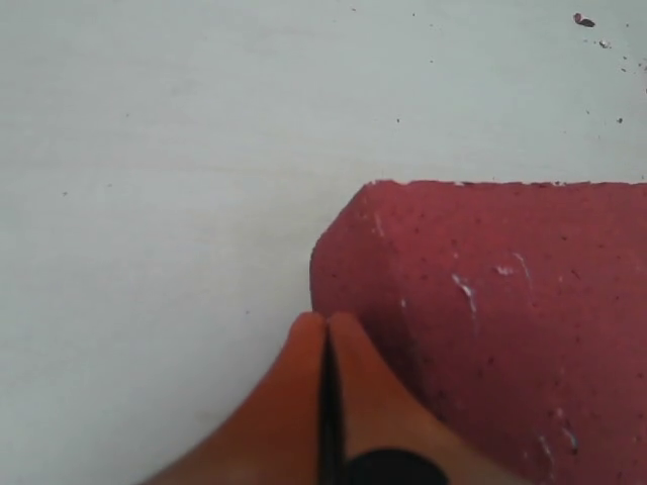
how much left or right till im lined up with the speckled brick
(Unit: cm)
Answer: right: 3.9 cm
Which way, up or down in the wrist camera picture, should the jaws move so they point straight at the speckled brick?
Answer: up
